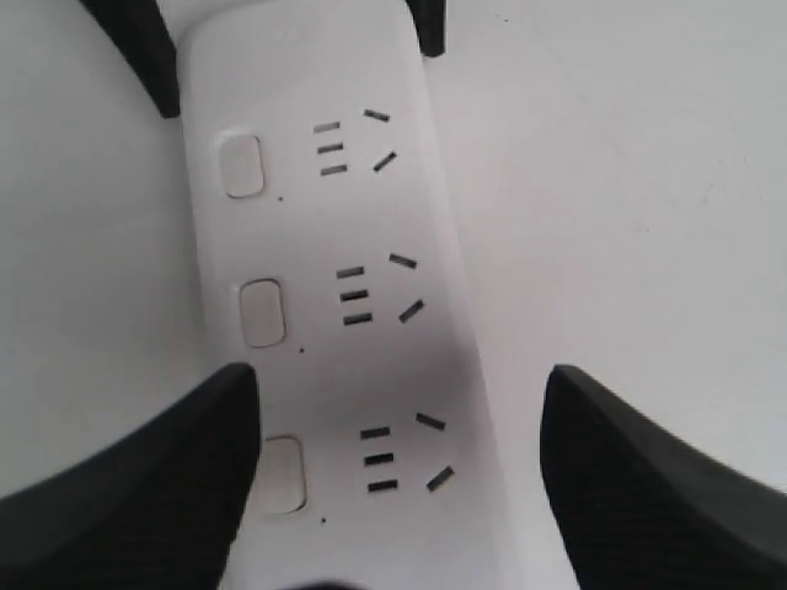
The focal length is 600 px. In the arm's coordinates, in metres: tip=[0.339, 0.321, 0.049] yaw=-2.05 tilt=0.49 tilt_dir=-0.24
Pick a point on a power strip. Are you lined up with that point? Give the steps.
Power strip: at (328, 246)
Going straight down, the gripper lands at: (412, 420)
Offset right in the image ≈ -0.024 m
Offset up in the image ≈ 0.045 m
Image right, in the arm's axes = (cos(yaw), sin(yaw)) = (cos(-2.05), sin(-2.05)) = (-0.461, -0.887)
Image up, in the arm's axes = (-sin(yaw), cos(yaw)) = (0.887, -0.461)
Move = offset right * image right + offset up * image up = -0.024 * (-0.461, -0.887) + 0.045 * (0.887, -0.461) = (0.051, 0.001) m
Goal = tip + move = (0.339, 0.321) + (0.051, 0.001) = (0.390, 0.322) m
Length of the move = sqrt(0.051^2 + 0.001^2) = 0.051 m
Lined up (within 0.02 m)? 0.051 >= 0.02, so no
